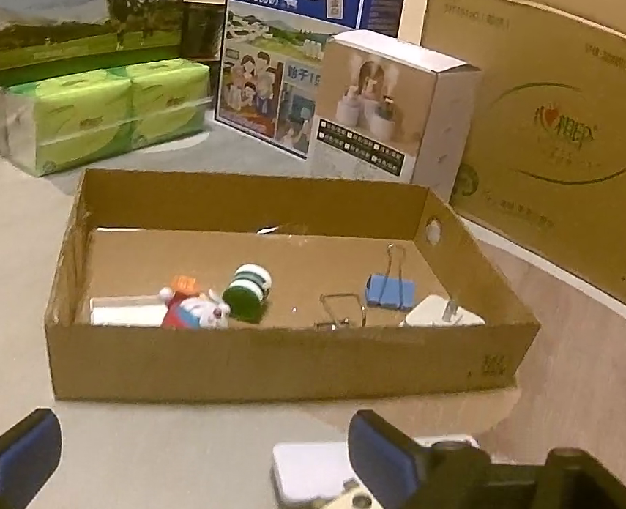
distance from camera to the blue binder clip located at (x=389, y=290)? Around 45.3 centimetres.
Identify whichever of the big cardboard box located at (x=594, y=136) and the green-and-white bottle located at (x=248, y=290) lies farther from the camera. It's the big cardboard box.
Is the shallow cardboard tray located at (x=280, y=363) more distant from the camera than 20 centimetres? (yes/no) yes
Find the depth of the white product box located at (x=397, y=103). The white product box located at (x=397, y=103) sits about 51.1 centimetres away.
